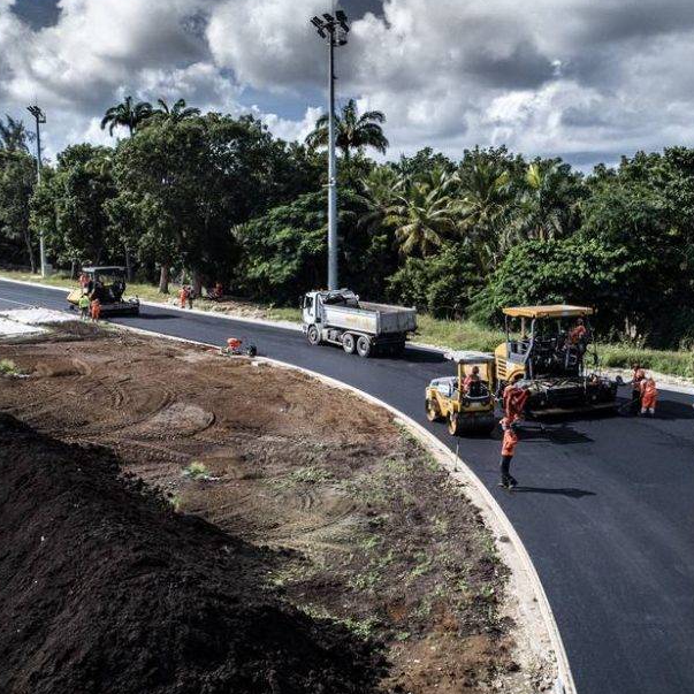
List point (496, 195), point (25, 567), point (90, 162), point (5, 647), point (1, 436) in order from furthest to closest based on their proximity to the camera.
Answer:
point (90, 162) > point (496, 195) > point (1, 436) > point (25, 567) > point (5, 647)

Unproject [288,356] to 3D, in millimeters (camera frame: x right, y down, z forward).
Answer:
(-2270, 355, 26351)

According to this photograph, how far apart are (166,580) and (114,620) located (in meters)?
0.73

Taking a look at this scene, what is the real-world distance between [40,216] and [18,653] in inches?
2131

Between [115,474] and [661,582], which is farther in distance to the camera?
[115,474]

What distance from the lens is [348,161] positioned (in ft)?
153

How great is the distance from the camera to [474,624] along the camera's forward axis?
837 cm

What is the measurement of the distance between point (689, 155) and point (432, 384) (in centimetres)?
1844

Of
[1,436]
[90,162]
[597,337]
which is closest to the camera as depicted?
[1,436]

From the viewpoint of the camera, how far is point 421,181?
41285mm

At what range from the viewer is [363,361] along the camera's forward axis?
25.3 metres

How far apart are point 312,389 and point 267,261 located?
20.8 metres

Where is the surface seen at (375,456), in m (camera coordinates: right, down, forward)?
(0.63, 2.38, 14.83)

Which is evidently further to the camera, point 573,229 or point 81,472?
point 573,229

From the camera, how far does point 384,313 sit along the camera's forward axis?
82.8ft

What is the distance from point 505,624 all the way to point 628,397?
13.2 m

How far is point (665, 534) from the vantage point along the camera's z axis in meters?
10.8

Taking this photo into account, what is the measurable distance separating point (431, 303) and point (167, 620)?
2956 cm

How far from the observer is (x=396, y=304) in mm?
39261

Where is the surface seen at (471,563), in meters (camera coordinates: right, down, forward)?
(1.81, 3.15, 9.89)

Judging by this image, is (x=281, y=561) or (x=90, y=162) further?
(x=90, y=162)

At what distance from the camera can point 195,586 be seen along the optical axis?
760 cm

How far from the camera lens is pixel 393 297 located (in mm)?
39355
